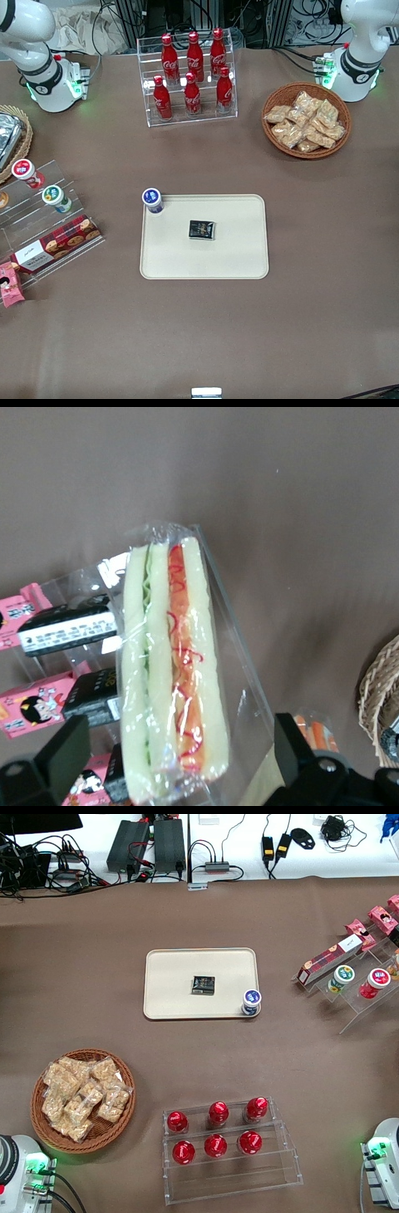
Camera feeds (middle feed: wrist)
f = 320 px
The remaining forward travel before the fingers are even with the sandwich at pixel (x=174, y=673) is 1.7 centimeters.
The side offset from the fingertips to the sandwich at pixel (x=174, y=673) works out to 0.7 centimeters to the left.
